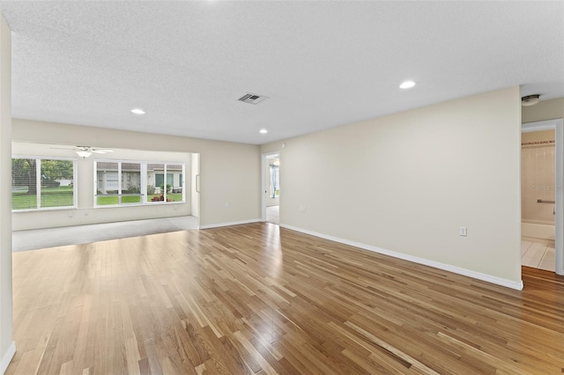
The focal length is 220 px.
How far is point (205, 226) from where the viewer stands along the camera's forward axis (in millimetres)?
6066

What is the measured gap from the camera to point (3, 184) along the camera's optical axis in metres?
1.57

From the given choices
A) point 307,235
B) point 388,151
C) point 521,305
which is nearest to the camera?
point 521,305

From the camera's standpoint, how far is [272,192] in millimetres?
11594

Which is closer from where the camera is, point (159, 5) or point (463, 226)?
point (159, 5)

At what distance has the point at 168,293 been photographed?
258 cm

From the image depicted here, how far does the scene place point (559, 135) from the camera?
9.90ft

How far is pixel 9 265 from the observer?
1.65 metres

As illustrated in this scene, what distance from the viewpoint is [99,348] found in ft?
5.63

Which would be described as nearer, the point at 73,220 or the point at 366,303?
the point at 366,303

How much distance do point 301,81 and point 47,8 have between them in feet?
6.82

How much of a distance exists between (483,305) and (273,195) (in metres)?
9.71

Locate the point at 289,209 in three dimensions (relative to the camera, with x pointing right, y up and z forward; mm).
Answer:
(205, -616, 6043)

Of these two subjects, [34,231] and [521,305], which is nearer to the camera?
[521,305]

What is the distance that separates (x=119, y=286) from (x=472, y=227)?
184 inches

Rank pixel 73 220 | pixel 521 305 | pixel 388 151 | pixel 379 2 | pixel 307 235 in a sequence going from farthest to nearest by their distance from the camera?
1. pixel 73 220
2. pixel 307 235
3. pixel 388 151
4. pixel 521 305
5. pixel 379 2

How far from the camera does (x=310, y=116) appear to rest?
13.0 ft

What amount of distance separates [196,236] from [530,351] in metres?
5.31

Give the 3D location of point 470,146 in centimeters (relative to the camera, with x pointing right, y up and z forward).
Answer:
(256, 56, 300)

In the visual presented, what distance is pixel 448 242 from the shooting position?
320cm

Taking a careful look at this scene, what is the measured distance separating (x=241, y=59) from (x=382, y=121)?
2.86 m

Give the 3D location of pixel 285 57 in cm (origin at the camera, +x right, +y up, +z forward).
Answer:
(4, 120, 204)

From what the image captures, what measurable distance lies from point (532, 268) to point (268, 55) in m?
4.73
